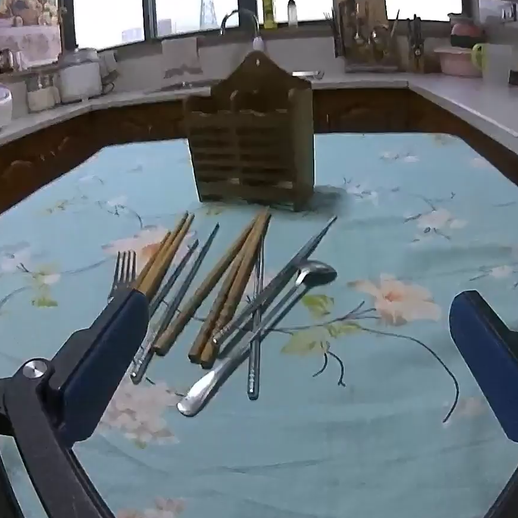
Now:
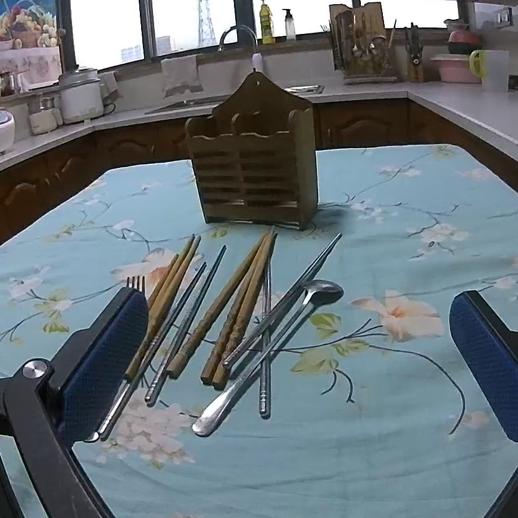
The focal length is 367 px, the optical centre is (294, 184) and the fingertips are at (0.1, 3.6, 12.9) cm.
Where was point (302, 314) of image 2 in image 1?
[295, 294]
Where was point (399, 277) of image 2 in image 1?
[395, 261]
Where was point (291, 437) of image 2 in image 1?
[280, 419]
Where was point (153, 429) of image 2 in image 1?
[138, 407]
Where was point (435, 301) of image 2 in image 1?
[431, 286]
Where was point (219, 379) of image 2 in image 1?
[207, 357]
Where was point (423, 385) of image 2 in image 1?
[416, 370]
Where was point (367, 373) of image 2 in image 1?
[359, 356]
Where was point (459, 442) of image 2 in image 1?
[453, 430]
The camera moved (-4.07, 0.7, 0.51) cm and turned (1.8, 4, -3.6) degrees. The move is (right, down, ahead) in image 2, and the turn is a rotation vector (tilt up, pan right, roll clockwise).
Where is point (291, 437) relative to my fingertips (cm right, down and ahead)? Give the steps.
Match in image 1: (280, 419)
Lens distortion: too large to triangulate
Estimated depth ≈ 16.2 cm
Right of the camera ≈ -0.2 cm
Down from the camera ≈ 13.5 cm
Offset = (right, down, depth) - fingertips = (-0.2, 13.5, 16.2) - (0.1, 3.6, 12.9) = (-0.3, 9.9, 3.3) cm
Is that point where the fingertips would close? no
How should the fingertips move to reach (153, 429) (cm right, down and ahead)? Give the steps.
Match in image 1: (138, 407)
Lens distortion: too large to triangulate
Estimated depth ≈ 16.7 cm
Right of the camera ≈ -8.2 cm
Down from the camera ≈ 14.3 cm
Offset = (right, down, depth) - fingertips = (-8.2, 14.3, 16.7) - (0.1, 3.6, 12.9) = (-8.3, 10.7, 3.8) cm
Is that point where the fingertips would close? no
